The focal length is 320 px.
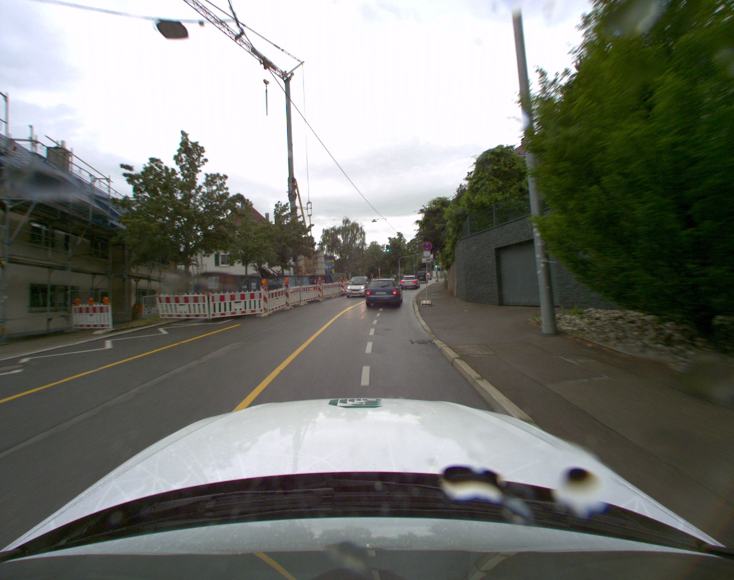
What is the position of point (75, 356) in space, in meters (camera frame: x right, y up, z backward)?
(-6.32, -1.41, -6.68)

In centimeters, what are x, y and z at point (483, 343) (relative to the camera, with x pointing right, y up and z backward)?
(230, -105, -661)

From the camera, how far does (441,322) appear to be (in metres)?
9.80

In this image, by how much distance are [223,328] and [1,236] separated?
9745 millimetres

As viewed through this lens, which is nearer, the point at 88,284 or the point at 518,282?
the point at 518,282

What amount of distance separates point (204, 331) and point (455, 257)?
13.6m

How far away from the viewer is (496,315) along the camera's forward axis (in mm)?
10156

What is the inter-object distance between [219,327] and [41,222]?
997 centimetres

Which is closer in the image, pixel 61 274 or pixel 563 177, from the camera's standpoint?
pixel 563 177

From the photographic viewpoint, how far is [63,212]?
458 inches

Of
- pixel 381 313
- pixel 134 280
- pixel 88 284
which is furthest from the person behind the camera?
pixel 134 280

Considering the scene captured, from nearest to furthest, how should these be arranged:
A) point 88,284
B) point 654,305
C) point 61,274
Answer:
1. point 654,305
2. point 61,274
3. point 88,284

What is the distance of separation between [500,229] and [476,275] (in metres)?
2.33

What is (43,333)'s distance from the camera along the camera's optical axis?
13.6 metres

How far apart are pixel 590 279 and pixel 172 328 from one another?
11.7m

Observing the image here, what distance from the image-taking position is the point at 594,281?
5690 millimetres

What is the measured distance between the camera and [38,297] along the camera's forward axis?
47.1 ft

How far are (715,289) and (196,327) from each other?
12.2 metres

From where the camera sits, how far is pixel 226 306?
1315 cm

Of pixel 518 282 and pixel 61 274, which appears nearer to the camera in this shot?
pixel 518 282

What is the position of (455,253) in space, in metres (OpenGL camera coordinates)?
(4.90, 2.05, -18.19)

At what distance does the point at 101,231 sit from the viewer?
14.9m

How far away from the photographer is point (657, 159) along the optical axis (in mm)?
4356
